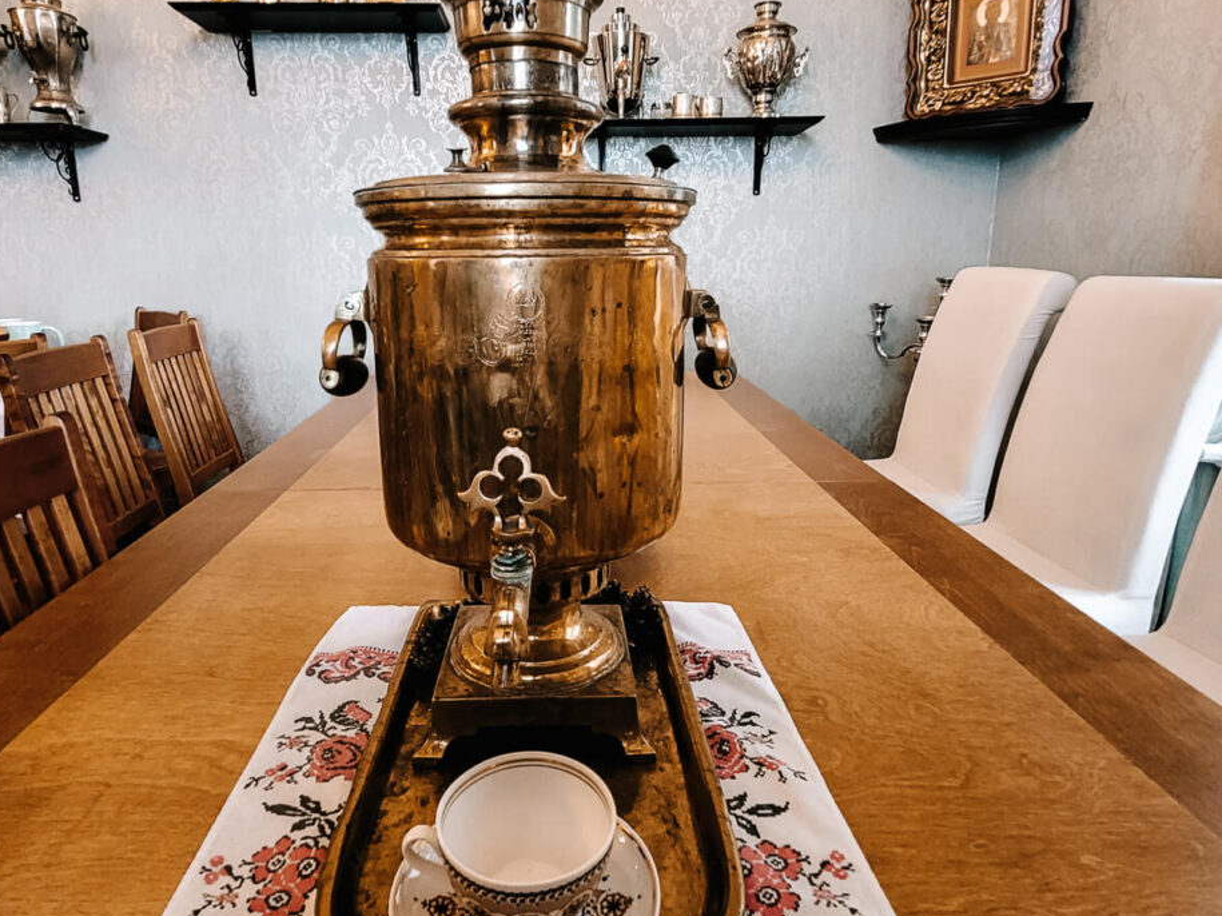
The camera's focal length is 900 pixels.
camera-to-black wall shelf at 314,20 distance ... 92 inches
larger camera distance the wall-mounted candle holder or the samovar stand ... the wall-mounted candle holder
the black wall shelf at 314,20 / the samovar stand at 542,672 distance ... 81 inches
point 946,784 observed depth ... 31 inches
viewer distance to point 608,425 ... 31 inches
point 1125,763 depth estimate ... 32 inches
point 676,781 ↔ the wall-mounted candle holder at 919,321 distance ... 77 inches
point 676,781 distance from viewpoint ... 31 inches
